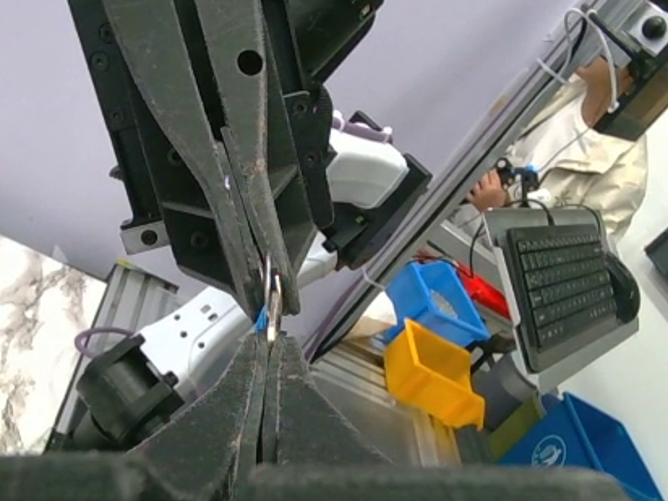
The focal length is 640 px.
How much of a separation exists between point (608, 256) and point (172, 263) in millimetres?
607

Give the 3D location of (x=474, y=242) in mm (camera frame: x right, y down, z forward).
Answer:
(176, -10, 813)

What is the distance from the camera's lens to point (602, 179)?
162.7 centimetres

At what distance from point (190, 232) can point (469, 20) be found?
1.908 feet

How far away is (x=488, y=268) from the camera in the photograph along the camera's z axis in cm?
83.9

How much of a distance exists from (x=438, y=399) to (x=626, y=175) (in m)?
0.904

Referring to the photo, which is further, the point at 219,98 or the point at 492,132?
the point at 492,132

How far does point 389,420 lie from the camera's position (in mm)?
964

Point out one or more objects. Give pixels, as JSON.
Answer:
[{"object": "keyring", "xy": [274, 310]}]

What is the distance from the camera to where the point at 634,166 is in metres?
1.603

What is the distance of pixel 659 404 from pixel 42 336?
2.378 meters

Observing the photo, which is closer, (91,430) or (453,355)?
(91,430)

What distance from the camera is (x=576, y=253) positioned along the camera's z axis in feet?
2.617

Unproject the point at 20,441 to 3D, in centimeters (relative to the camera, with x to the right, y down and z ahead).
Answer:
(-29.8, 18.2, 58.0)

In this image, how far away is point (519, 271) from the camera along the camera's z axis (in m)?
0.643

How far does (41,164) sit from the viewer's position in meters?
0.760

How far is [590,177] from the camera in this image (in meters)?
1.636

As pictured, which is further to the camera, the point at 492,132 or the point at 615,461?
the point at 615,461
